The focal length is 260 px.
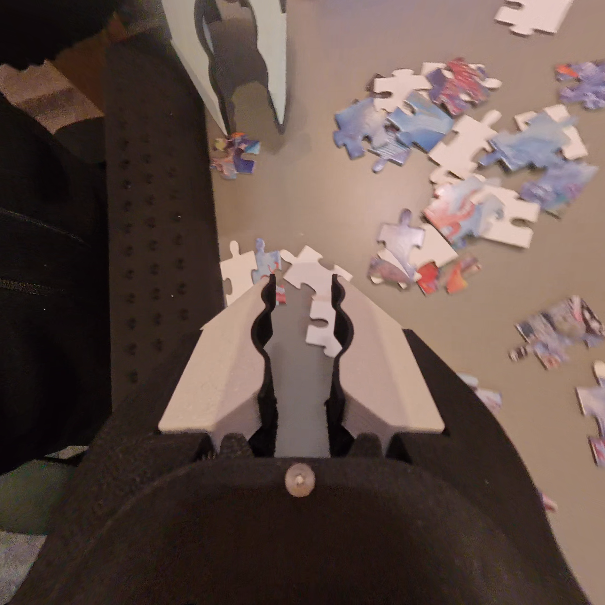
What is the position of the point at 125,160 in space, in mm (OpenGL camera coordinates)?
(-165, 133, -241)

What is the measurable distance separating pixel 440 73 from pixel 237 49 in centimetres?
20.1

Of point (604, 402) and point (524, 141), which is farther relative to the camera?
point (524, 141)

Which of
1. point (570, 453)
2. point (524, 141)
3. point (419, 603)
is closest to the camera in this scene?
point (419, 603)

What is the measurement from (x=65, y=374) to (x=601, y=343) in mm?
404

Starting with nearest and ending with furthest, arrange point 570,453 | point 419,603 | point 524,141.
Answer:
point 419,603 → point 570,453 → point 524,141

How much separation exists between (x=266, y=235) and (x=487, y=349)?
0.194 m

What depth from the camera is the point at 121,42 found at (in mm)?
267

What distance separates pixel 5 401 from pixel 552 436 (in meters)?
0.374

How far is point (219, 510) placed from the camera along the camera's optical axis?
0.149ft

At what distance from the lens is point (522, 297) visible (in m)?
0.186

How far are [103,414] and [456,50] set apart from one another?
489mm

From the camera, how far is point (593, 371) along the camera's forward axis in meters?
0.172

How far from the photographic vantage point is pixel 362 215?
21.6 cm

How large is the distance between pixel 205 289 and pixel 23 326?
122mm

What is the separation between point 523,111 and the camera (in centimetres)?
20.7

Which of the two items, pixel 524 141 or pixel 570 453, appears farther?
pixel 524 141

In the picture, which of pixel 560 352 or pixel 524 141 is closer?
pixel 560 352

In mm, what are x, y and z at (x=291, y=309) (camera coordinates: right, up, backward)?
(-9, -6, -214)

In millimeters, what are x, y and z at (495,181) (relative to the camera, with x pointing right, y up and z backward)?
(150, 94, -199)

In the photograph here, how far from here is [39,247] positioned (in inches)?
7.36

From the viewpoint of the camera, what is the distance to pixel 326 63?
0.244m

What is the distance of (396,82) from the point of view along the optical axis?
227mm
